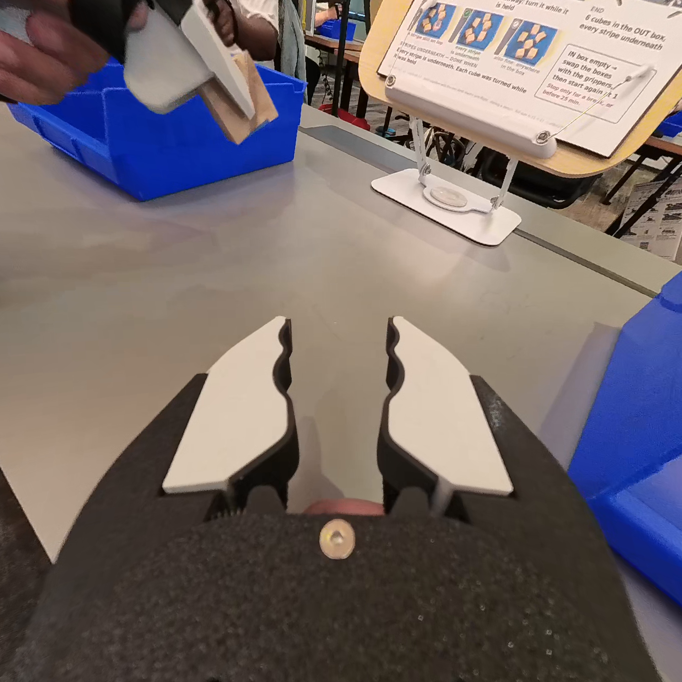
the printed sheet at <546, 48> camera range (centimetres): 28.8
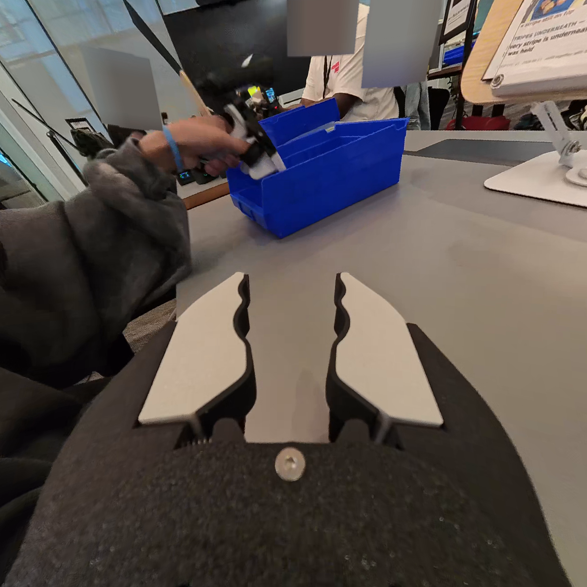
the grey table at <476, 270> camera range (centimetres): 25.2
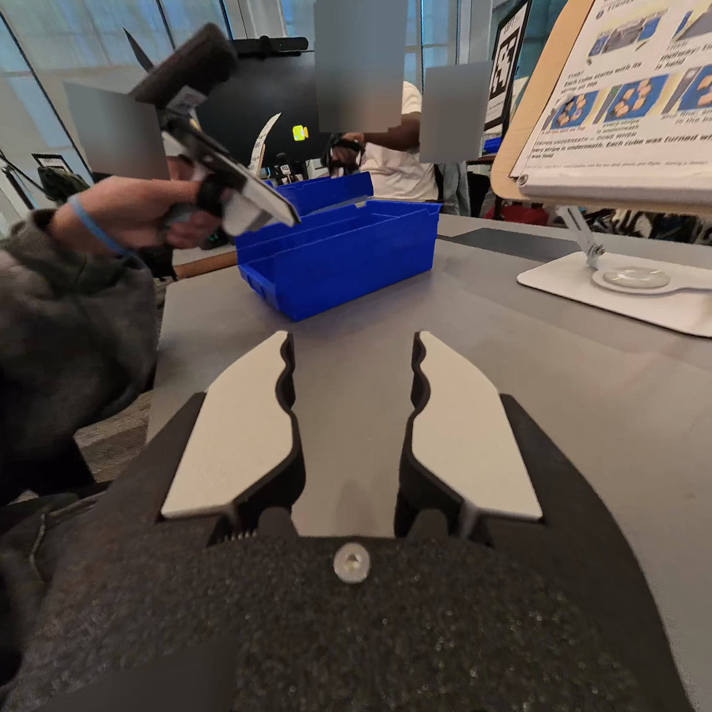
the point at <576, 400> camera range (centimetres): 23.8
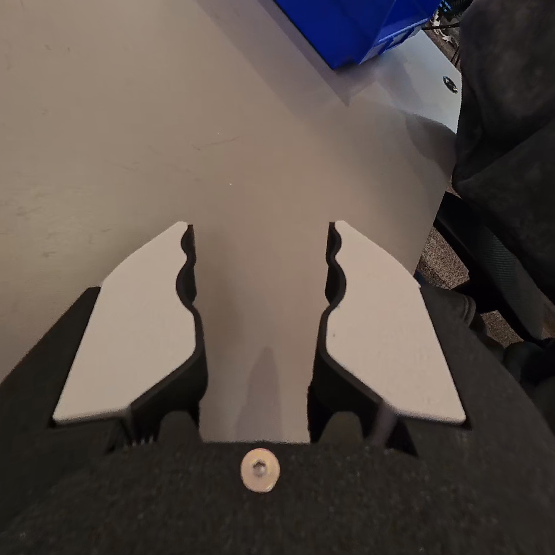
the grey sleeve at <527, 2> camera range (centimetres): 29.9
